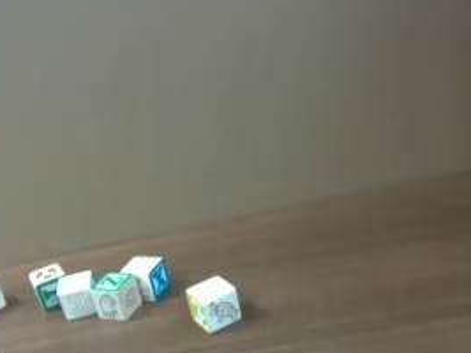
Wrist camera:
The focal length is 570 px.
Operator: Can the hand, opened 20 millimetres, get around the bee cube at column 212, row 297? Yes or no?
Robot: No
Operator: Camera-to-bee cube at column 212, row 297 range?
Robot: 444 millimetres
